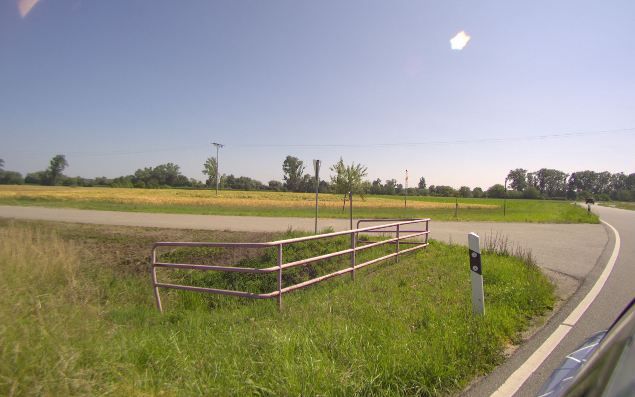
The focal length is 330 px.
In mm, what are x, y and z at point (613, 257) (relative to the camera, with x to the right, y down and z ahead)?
(7390, 1495, 8073)

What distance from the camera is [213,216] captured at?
64.0 feet

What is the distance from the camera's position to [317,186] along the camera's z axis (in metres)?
11.7

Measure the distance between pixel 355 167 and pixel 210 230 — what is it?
45.8ft

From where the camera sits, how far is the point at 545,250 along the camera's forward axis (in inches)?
366

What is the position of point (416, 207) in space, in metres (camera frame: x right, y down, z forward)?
(13.05, 1.58, 41.46)

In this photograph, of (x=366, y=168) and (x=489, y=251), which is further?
(x=366, y=168)

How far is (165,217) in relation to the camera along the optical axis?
18.9 metres

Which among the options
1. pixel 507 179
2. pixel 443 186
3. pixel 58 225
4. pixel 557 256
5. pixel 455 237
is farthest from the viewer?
pixel 507 179

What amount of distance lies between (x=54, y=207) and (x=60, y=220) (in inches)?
362

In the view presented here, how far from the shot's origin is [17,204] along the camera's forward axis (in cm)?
2550

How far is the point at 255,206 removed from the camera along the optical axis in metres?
34.4

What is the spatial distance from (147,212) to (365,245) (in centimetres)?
1701

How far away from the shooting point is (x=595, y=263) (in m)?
7.65

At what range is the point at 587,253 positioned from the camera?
28.8ft

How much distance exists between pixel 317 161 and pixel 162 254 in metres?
6.69

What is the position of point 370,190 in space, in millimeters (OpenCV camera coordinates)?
(4420, -297, 25205)

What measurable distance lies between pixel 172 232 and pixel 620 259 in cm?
1485

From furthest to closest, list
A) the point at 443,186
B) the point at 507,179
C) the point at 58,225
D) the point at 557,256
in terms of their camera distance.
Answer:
the point at 507,179
the point at 443,186
the point at 58,225
the point at 557,256

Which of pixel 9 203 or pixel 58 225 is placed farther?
pixel 9 203

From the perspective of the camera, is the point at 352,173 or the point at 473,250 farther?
the point at 352,173

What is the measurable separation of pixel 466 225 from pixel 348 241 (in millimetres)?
8160

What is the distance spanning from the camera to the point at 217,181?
222 feet
